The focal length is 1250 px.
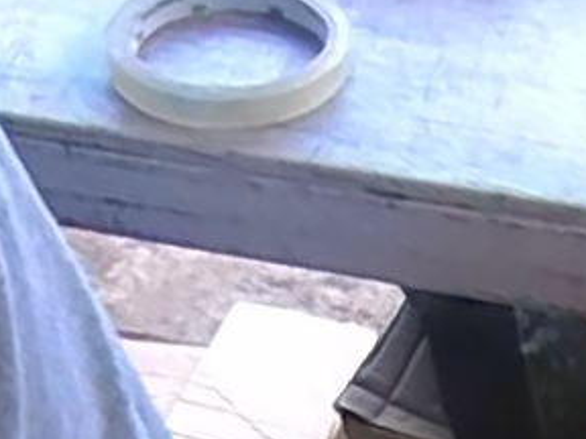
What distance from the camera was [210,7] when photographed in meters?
0.50

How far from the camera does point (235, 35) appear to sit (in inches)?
19.20

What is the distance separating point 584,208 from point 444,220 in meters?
0.05

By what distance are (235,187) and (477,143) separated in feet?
0.29

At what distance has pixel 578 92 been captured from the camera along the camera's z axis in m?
0.47

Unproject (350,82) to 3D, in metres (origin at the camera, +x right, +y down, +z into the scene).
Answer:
(0.022, -0.051, 0.470)

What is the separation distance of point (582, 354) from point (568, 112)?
0.27 m

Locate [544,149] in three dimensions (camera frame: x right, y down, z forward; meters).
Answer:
(0.089, -0.025, 0.441)

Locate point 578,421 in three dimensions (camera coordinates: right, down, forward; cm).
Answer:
(15.7, 11.2, 68.0)

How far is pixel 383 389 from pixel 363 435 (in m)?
0.04

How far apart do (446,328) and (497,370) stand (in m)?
0.04

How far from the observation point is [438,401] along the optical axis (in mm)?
783

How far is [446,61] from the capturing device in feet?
1.57

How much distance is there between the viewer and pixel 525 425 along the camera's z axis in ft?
2.30

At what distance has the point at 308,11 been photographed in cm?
49.2

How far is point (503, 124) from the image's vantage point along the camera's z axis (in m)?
0.45

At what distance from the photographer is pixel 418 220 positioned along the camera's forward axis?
435mm
